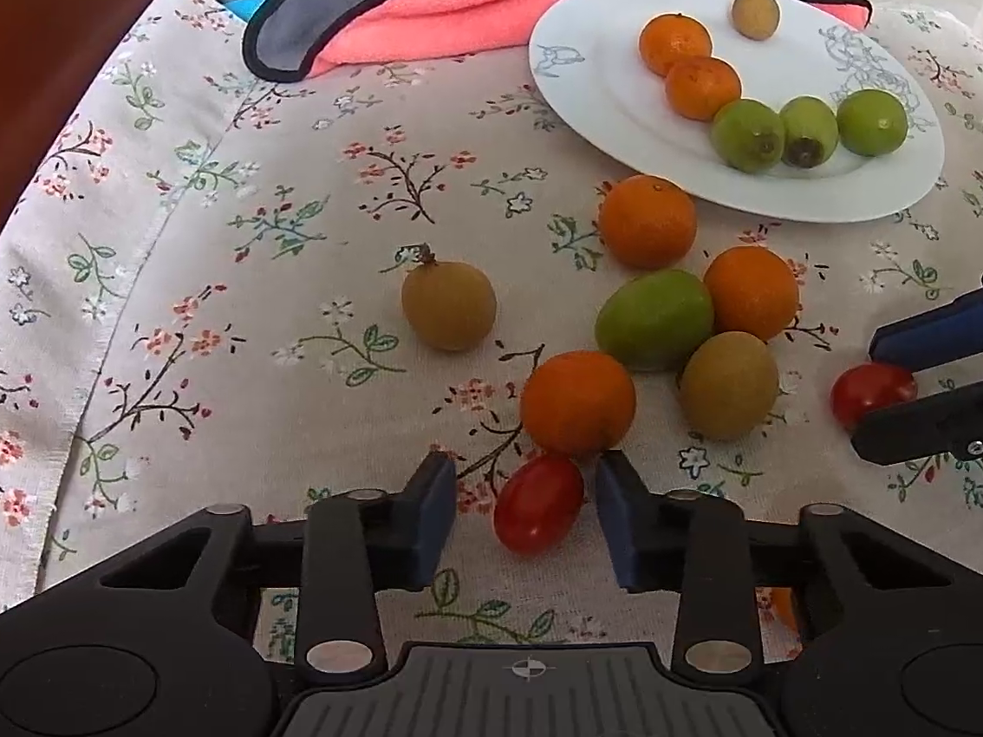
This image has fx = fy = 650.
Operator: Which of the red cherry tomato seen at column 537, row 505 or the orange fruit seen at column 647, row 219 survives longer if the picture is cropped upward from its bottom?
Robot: The orange fruit.
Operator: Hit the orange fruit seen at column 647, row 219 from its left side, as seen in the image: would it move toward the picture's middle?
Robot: No.
